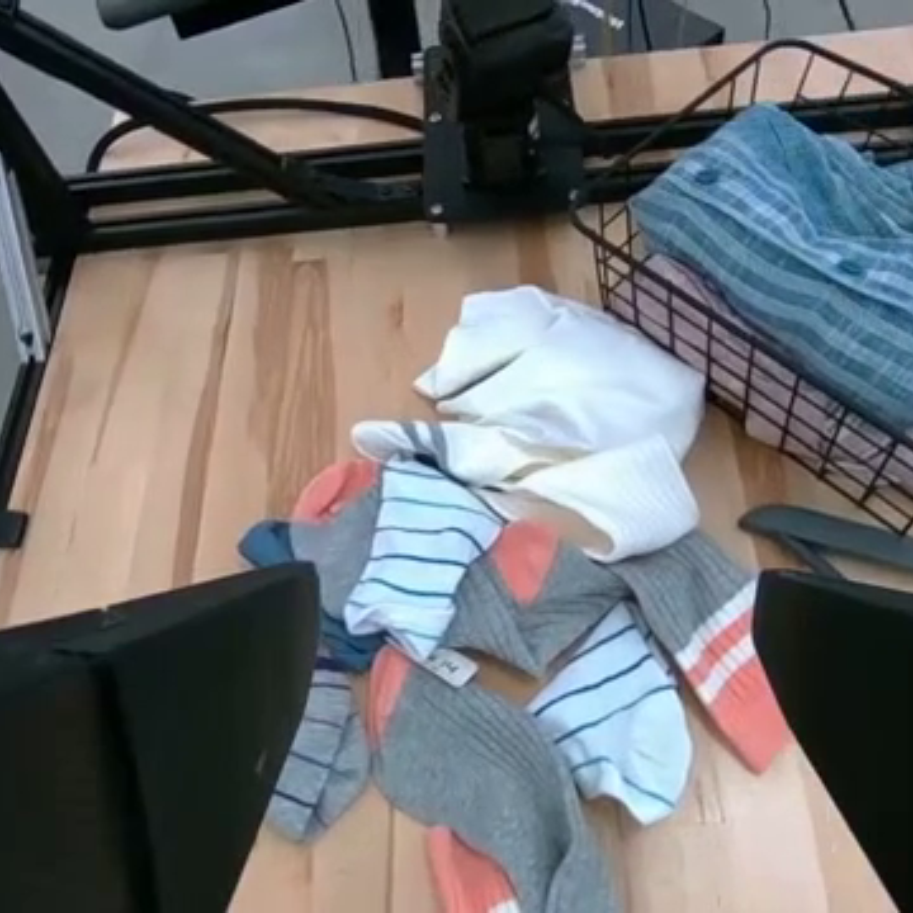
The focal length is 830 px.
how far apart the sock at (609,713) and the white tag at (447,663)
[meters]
About 0.093 meters
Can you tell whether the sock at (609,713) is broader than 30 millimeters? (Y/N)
Y
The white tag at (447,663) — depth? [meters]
About 0.464 meters
